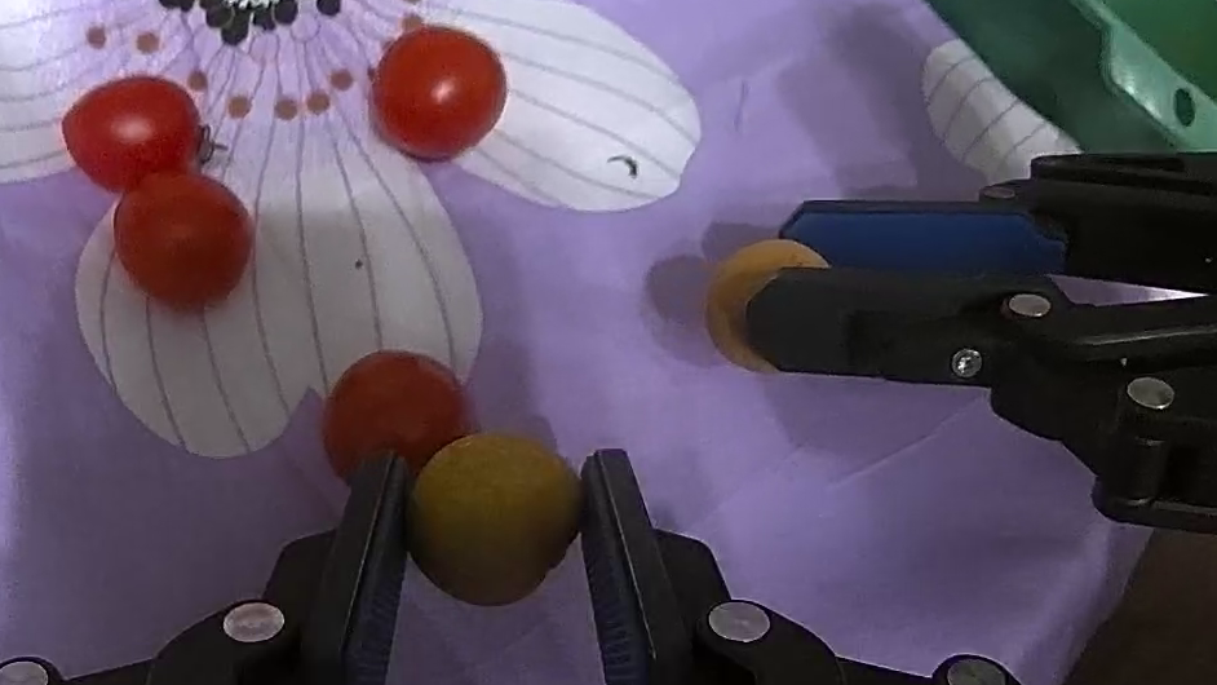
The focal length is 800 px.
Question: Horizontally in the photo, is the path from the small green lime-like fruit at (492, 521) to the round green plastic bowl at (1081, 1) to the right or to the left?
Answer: right

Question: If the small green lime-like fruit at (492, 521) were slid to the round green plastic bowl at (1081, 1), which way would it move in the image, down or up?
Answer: up

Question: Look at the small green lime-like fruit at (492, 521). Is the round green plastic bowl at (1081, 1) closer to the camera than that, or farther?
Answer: farther

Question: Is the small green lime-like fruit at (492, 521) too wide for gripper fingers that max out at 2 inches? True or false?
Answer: false

